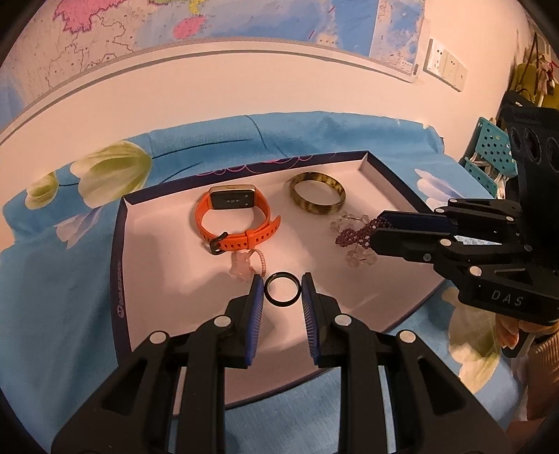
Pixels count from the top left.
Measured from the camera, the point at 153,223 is 18 centimeters away.
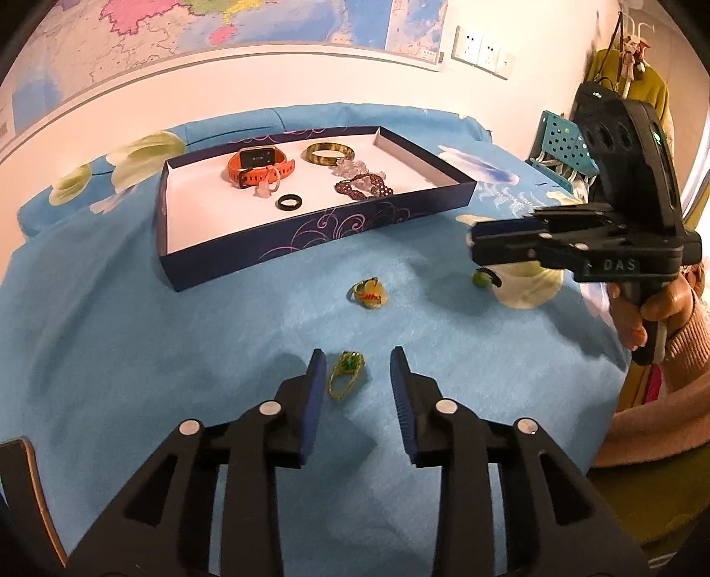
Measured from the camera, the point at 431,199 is 24 centimeters away.
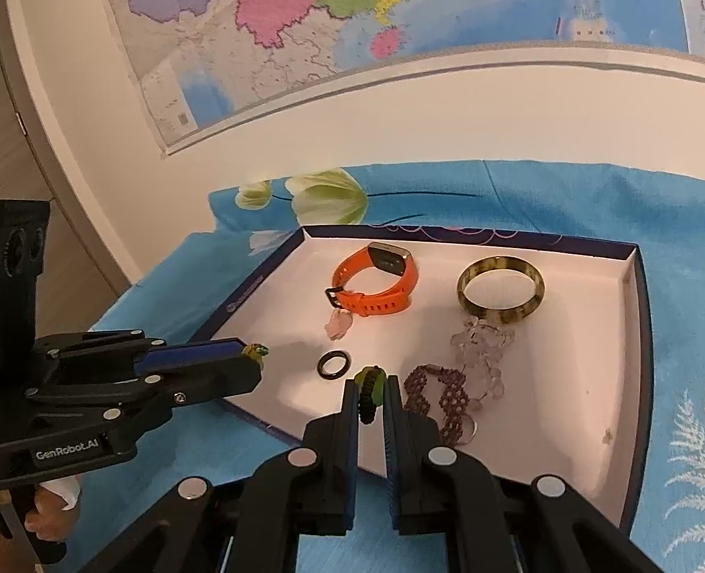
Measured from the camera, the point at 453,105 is 29 centimeters away.
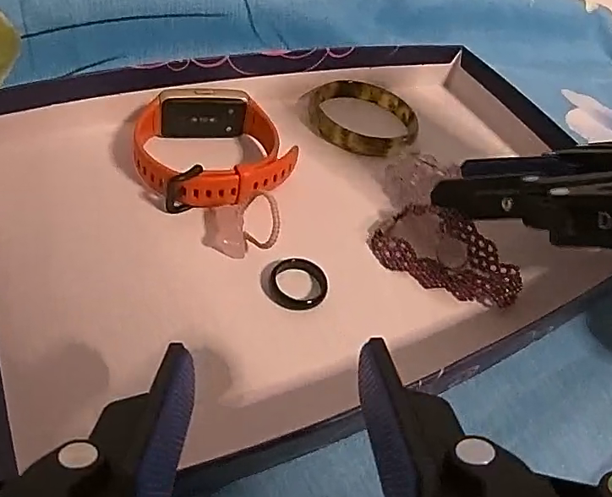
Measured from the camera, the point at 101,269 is 18 centimeters away.
